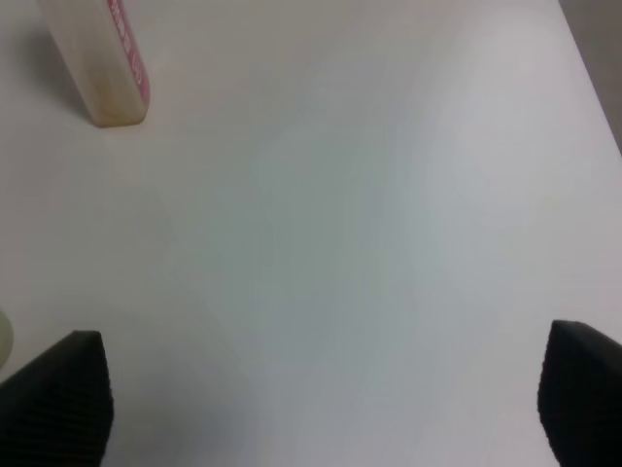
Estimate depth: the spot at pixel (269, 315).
34.9 centimetres
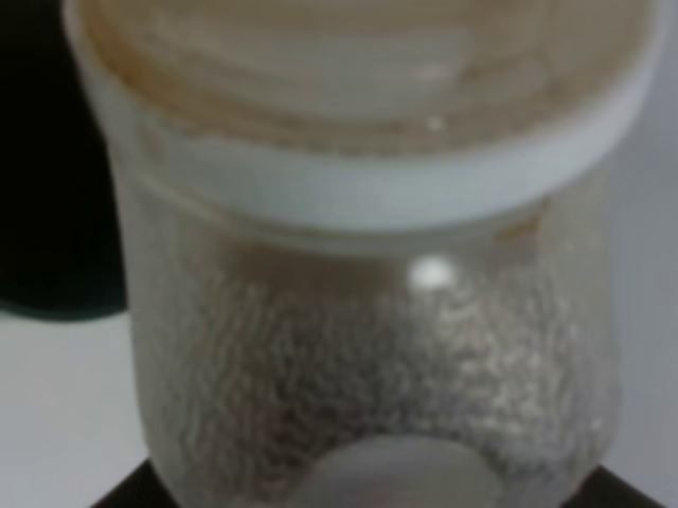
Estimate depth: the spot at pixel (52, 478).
18.8 centimetres
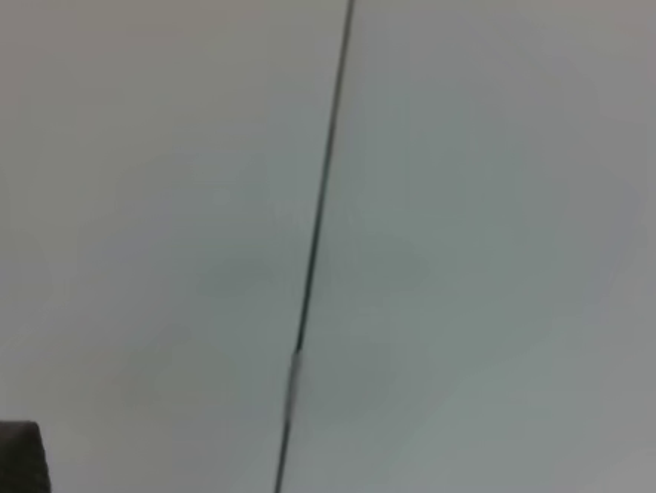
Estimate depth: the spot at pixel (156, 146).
43.6 centimetres
